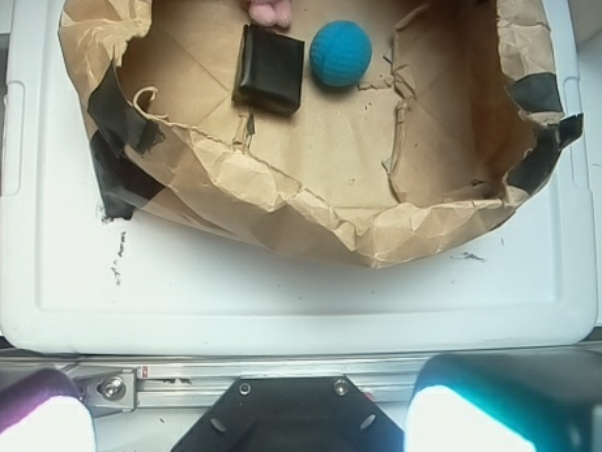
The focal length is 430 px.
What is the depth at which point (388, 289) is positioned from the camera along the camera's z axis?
10.30 inches

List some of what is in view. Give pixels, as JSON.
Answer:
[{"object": "crumpled brown paper basin", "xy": [269, 192]}]

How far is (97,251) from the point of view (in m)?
0.240

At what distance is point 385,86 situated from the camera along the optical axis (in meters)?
0.274

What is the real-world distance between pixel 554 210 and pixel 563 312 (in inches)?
2.50

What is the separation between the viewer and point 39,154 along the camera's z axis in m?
0.241

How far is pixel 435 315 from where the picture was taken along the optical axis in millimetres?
265

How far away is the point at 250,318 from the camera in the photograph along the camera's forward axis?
0.813 ft

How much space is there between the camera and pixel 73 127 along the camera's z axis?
0.806 feet

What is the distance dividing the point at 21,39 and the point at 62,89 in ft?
0.147

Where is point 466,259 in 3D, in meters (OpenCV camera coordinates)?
(0.100, 0.020, 0.272)

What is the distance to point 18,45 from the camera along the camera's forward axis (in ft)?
0.807

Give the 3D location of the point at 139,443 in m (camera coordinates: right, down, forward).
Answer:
(-0.094, 0.129, 0.236)

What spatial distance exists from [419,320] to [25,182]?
25.0cm

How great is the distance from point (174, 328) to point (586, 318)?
0.254 m
